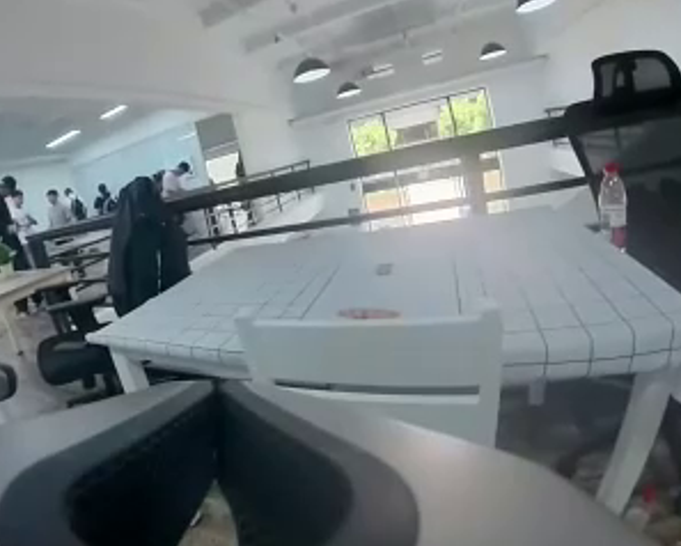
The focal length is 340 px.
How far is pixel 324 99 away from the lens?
5720 mm

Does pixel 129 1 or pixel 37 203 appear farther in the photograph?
pixel 37 203

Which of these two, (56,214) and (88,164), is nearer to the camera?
(56,214)

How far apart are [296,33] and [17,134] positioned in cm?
470.1

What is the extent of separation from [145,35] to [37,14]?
1.391 metres

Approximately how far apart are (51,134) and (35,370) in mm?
3852

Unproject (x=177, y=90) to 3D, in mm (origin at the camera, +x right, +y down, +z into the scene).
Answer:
(-1868, -2215, 3486)

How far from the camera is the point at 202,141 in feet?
15.654

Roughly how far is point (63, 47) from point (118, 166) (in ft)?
8.106

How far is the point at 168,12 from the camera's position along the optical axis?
325.7 centimetres

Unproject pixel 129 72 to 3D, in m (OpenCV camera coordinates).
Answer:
(-2.113, -2.121, 2.777)

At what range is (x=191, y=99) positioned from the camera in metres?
3.736

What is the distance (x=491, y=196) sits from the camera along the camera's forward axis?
1321mm

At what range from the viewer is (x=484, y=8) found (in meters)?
4.854

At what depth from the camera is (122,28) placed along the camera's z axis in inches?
102.66

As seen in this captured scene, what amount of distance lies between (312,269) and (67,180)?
16.681 feet

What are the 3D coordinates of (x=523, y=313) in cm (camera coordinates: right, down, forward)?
(30.8, 7.1, 59.7)

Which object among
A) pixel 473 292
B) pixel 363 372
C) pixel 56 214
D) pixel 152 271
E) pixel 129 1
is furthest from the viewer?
pixel 56 214

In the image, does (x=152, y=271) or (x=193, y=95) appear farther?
(x=193, y=95)

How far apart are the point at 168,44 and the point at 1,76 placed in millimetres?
2282

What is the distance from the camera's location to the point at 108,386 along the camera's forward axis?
1.473 meters

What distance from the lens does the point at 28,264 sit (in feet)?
6.612

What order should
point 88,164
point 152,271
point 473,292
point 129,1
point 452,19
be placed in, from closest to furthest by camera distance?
point 473,292 → point 152,271 → point 129,1 → point 88,164 → point 452,19
